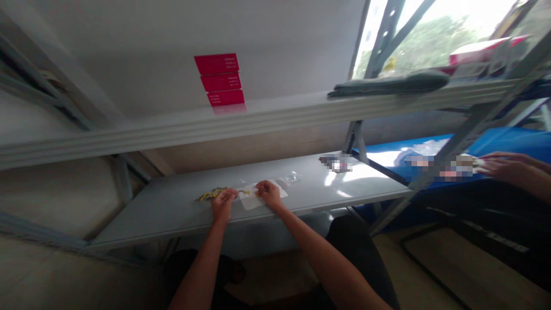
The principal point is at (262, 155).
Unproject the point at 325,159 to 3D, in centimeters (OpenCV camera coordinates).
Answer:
(34.6, 2.7, 75.7)

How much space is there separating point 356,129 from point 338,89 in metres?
0.529

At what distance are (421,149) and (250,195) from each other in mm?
937

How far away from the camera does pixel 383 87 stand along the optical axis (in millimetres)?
244

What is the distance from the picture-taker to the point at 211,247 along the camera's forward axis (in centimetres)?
33.7

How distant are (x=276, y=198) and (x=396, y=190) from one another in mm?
456

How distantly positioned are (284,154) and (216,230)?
74.9 cm

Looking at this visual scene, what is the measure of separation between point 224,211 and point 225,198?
0.267ft

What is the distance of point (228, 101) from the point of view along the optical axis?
0.426 m

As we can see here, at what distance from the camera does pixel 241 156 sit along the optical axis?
3.125 feet

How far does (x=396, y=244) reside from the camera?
800 millimetres

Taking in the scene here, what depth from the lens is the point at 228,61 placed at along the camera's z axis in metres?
0.358

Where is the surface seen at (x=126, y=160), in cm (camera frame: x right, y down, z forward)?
(-66.7, 3.1, 67.1)

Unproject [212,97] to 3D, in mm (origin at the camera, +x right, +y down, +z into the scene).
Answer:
(-152, -235, 413)

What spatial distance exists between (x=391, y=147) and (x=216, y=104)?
925mm

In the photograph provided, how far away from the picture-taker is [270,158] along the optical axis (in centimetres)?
99.8

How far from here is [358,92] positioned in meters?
0.262

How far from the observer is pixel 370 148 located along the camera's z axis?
0.749 m
